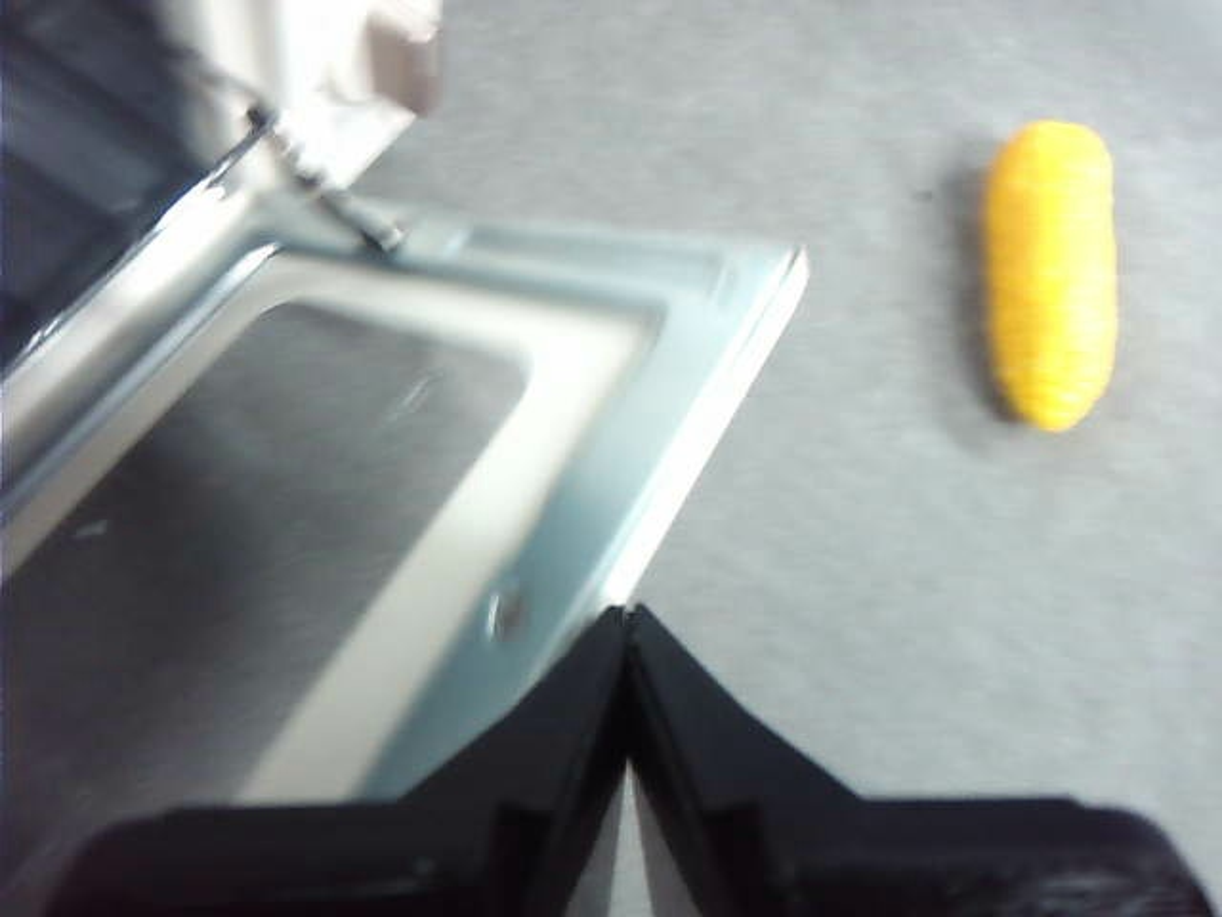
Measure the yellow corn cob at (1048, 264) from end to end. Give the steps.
Actual size: about 13.0 cm
Endpoints: (1043, 121), (1055, 432)
Size in the image = sqrt((1055 - 1043)^2 + (432 - 121)^2) = 311 px
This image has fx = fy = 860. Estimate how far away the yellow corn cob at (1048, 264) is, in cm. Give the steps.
Distance from the camera = focal length * actual size / size in the image = 860 * 13.0 / 311 = 35.9 cm
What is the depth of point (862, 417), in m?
0.326
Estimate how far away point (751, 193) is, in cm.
34.8
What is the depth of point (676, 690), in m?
0.101
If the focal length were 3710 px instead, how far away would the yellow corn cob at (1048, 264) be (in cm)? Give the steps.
Distance from the camera = focal length * actual size / size in the image = 3710 * 13.0 / 311 = 155.1 cm
